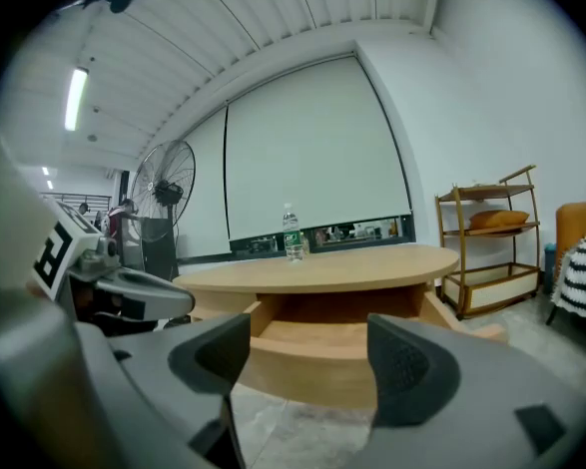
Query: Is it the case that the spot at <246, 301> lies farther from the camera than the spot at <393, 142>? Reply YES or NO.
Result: NO.
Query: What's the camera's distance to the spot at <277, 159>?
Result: About 142.8 cm from the camera.
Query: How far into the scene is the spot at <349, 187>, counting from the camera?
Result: I'd say 117.6 cm.
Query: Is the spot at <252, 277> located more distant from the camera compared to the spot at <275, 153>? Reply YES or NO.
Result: NO.
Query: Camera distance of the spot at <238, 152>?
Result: Around 162.3 cm.
